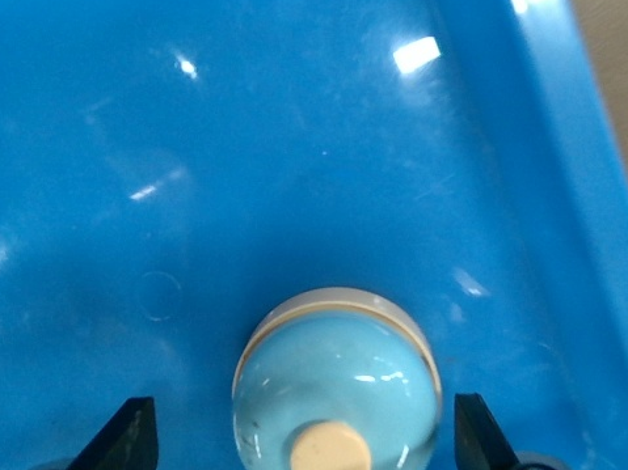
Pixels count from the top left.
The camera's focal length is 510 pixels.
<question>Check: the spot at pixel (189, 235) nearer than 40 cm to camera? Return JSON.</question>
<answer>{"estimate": true}</answer>
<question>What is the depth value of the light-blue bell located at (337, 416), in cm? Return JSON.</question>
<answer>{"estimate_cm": 13.5}</answer>
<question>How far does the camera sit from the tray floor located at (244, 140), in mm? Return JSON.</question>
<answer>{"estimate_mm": 160}</answer>
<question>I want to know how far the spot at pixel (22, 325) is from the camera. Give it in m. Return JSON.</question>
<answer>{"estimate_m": 0.178}</answer>
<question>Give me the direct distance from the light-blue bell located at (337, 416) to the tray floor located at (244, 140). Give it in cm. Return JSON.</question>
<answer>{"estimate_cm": 8.7}</answer>
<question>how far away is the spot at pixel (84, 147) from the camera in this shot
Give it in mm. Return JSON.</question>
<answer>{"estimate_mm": 165}</answer>
